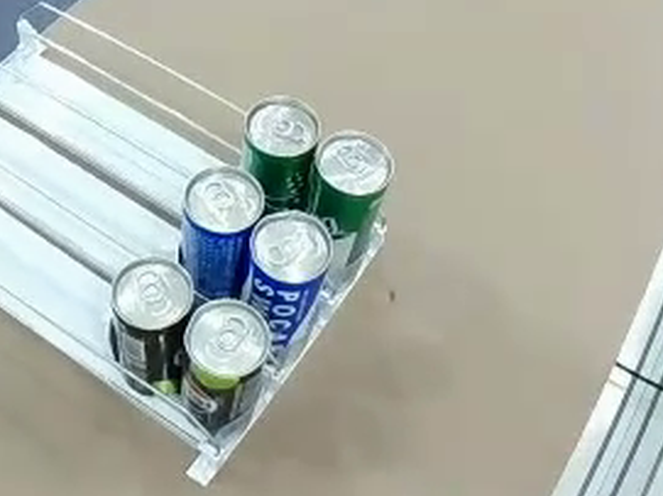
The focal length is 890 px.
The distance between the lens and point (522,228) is seventy-six centimetres.
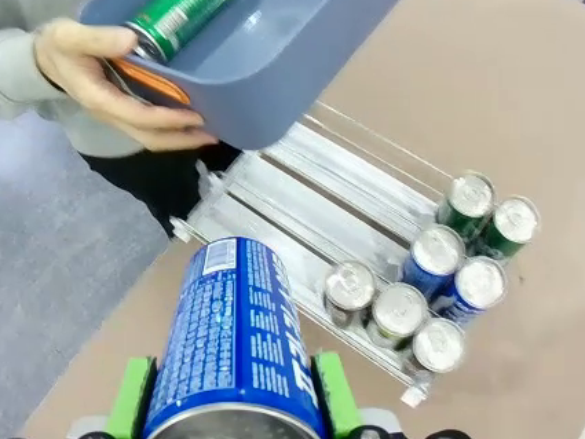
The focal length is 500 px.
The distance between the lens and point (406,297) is forty-eight centimetres.
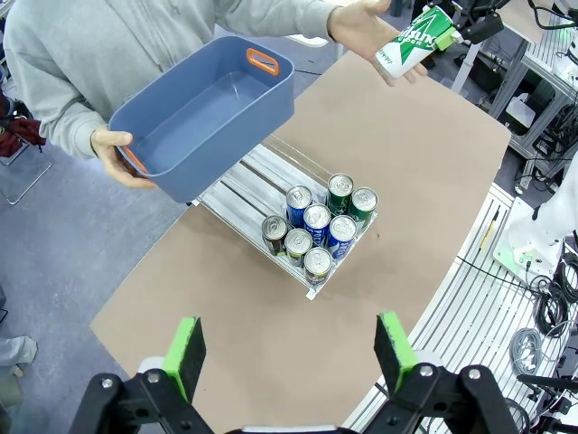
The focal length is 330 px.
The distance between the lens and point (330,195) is sixty-four centimetres.
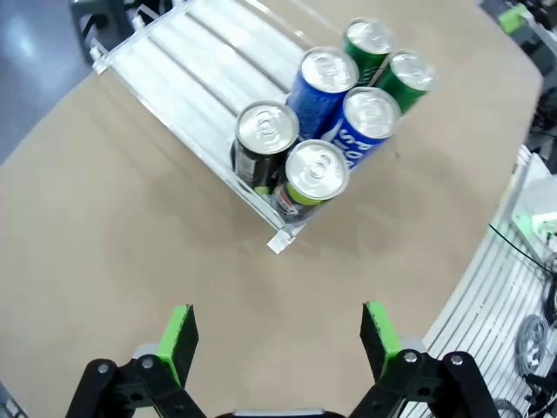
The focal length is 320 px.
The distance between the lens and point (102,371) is eight centimetres.
